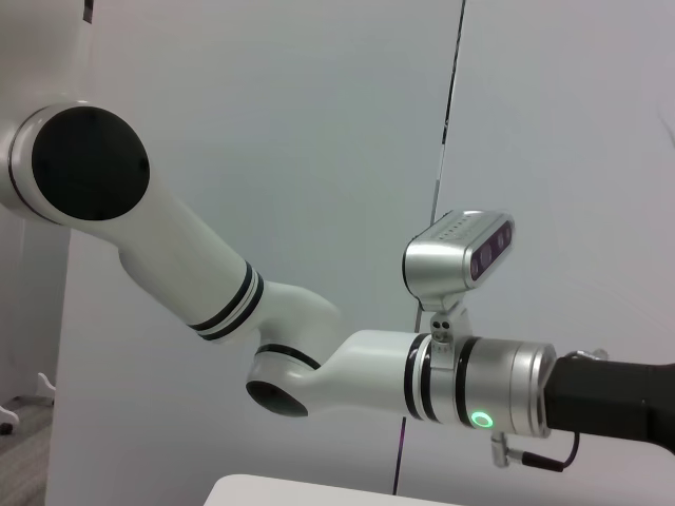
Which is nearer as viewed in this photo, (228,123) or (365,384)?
(365,384)

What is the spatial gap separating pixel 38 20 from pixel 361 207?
0.406 metres

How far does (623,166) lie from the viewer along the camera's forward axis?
2.204 ft

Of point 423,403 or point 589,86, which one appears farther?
point 589,86

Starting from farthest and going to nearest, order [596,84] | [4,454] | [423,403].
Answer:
[4,454] > [596,84] > [423,403]

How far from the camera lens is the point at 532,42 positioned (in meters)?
0.662

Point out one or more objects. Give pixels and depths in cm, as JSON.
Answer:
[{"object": "pale panelled wall", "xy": [317, 127], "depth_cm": 69.1}, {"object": "black round cap", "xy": [88, 162], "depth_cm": 33.7}]

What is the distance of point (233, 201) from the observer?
0.710m

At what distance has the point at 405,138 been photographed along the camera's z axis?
0.684 m

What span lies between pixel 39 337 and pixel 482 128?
3256mm

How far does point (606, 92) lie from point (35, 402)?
3.448 m

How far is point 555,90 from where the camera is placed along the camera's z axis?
0.666 meters

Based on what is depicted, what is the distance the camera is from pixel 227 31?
690mm

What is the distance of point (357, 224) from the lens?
0.701 meters

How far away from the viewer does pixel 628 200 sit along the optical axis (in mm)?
676

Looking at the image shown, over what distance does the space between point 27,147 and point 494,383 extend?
287mm

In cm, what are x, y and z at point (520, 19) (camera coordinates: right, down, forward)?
(18.1, -24.2, 66.1)

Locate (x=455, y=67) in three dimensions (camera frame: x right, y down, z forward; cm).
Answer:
(11.6, -19.5, 67.1)
